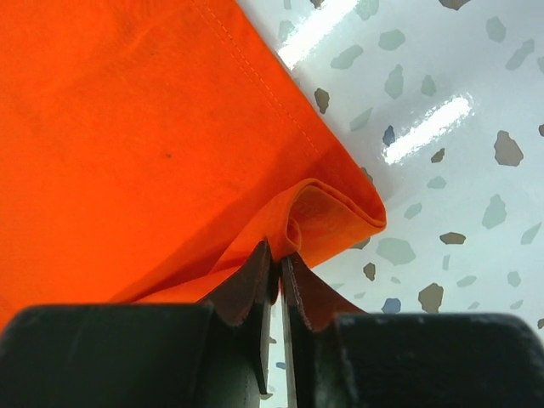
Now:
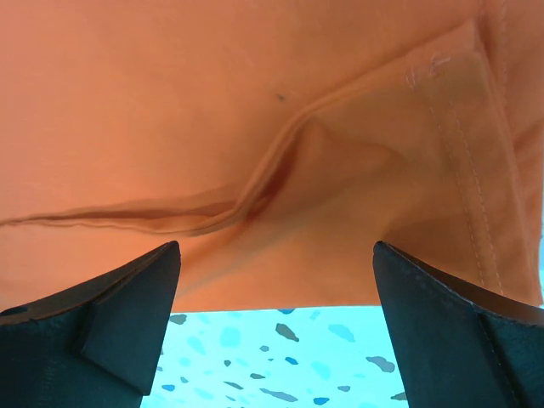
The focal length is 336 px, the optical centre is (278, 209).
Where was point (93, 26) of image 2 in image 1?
[53, 159]
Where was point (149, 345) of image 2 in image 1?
on the gripper
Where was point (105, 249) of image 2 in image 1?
hidden
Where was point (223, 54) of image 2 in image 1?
[127, 145]
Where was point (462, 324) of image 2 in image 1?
on the gripper
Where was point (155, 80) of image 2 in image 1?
[97, 176]
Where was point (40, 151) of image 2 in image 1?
[46, 255]
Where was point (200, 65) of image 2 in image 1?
[117, 156]
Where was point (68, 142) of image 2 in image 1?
[61, 241]
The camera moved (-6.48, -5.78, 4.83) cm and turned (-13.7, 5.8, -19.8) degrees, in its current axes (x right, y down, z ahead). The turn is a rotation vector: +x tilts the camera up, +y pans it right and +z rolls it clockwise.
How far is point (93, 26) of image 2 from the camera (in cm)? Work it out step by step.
In image 1: (53, 159)
Lens distortion: small
With the camera's turn undone = (53, 159) rotated by (13.7, -5.8, 19.8) degrees = (26, -31)
Disparity in x = 26 - 93 = -67 px
Pixels from centre = 26 - 278 = -252 px
Depth = (focal length · move right - pixels from centre · move ahead) / disparity = (336 · (-6.48) - (-252) · 4.83) / (-67) = (-2177.28 - (-1217.16)) / (-67) = -960.12 / (-67) = 14.3 cm
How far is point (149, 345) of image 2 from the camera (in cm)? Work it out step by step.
In image 1: it moves with the camera, so can't triangulate
Depth by eye ≈ 11.4 cm
